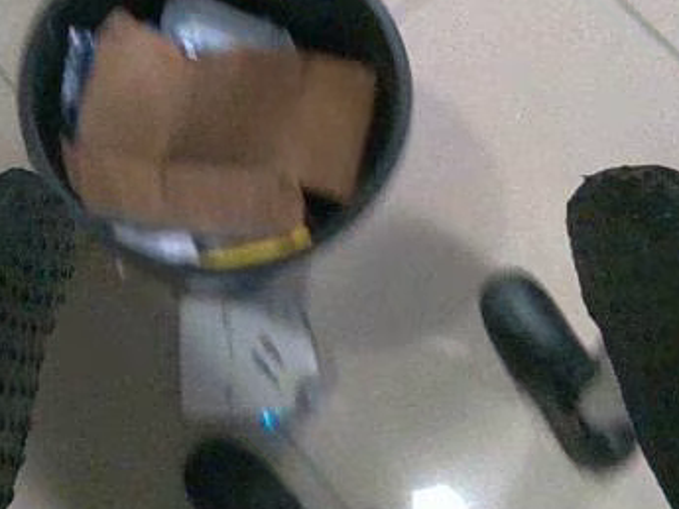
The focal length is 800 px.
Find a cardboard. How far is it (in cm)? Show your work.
Pixel: (215, 144)
Endpoints: (196, 230), (235, 51)
Size in pixels = sqrt((235 - 196)**2 + (230 - 51)**2) = 183 px
True size ~ 12.9 cm
Distance = focal length * true size / size in pixels = 800 * 12.9 / 183 = 56.4 cm
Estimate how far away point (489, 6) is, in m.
0.805
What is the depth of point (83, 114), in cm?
53.7
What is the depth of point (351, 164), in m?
0.564
